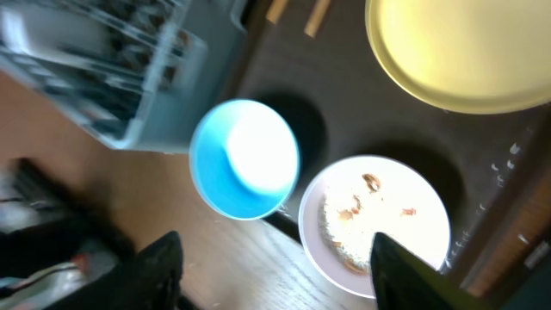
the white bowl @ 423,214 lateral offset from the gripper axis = 5 inches to the right
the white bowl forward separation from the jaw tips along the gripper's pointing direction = 5 inches
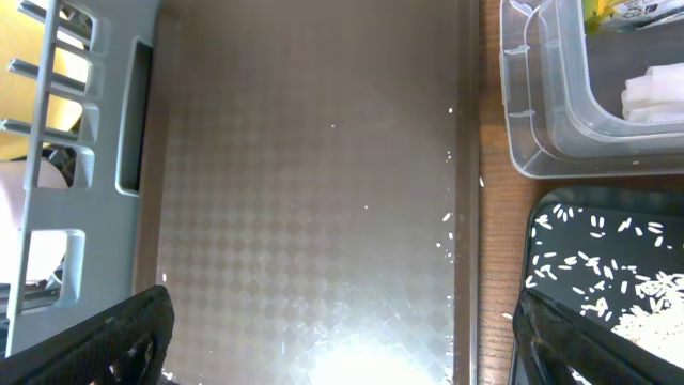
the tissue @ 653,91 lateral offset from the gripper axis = 7 inches to the right
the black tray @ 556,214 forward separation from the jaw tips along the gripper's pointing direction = 5 inches
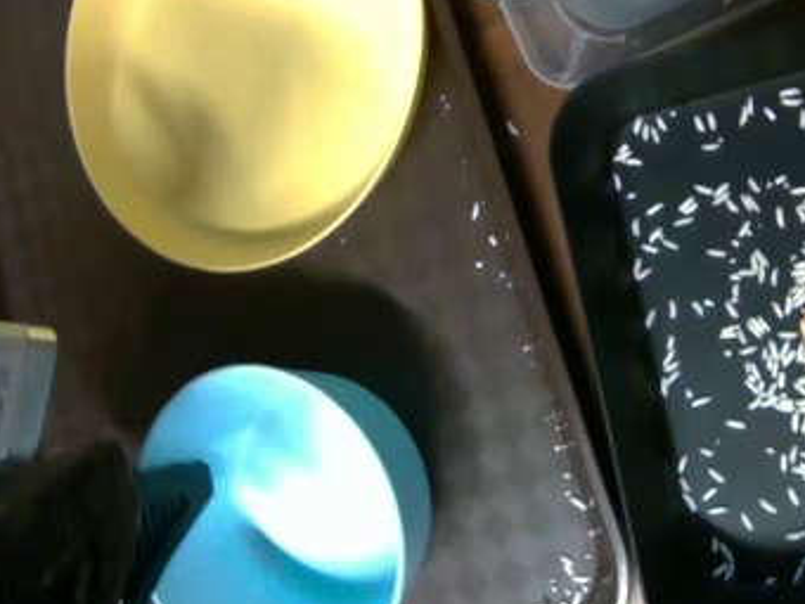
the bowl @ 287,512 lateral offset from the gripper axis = 4 inches to the left
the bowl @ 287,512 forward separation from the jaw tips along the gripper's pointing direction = 7 inches
